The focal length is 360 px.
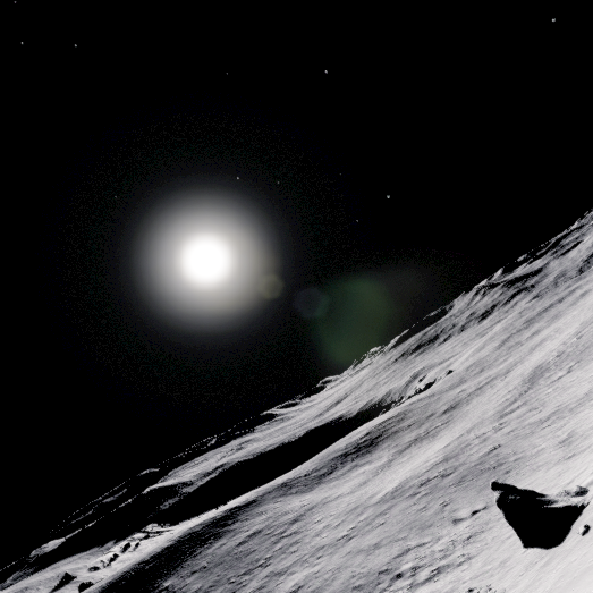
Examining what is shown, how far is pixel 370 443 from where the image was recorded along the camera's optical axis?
63285 millimetres

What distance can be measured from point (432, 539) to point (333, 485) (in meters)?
32.0

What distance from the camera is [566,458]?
20.6 metres

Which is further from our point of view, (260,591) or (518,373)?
(518,373)

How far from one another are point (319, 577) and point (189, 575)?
86.3ft

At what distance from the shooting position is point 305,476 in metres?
63.1

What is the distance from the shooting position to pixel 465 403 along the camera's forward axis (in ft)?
182

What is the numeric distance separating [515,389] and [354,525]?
25.9 meters

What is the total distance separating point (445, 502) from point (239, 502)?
49.5 metres

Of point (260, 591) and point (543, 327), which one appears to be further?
point (543, 327)

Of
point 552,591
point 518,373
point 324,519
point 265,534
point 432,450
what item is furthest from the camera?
point 518,373

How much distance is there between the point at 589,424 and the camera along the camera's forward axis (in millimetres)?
22890

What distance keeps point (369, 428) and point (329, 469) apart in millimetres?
17683

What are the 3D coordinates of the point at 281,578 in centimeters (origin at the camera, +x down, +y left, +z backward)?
(2300, 121, -2960)

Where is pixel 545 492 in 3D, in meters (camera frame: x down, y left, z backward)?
(9.88, -12.50, -18.56)

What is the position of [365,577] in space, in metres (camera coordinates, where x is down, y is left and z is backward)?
(16.91, -4.14, -21.97)

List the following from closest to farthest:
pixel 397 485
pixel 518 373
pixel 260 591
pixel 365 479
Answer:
pixel 260 591 → pixel 397 485 → pixel 365 479 → pixel 518 373

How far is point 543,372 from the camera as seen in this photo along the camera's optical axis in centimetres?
4147

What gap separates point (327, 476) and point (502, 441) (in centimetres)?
3574

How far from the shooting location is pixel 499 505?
613 inches

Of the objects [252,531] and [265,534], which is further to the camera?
[252,531]

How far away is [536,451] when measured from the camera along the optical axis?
78.0 feet

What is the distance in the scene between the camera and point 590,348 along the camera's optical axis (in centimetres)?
3734
